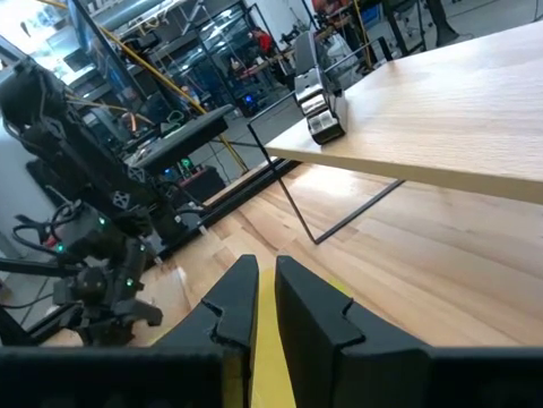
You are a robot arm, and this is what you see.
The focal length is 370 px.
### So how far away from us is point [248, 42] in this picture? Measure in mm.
4553

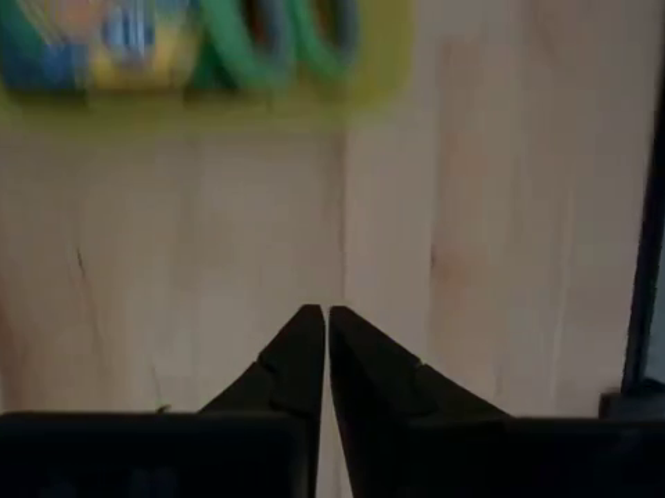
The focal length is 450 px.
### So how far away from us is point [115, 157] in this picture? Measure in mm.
156

